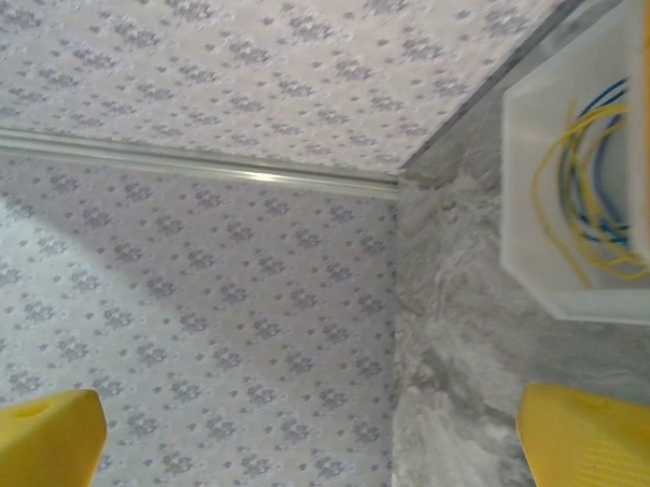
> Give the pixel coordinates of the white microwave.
I can't tell, because I don't see any white microwave.
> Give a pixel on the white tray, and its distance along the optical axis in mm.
526,119, 324 mm
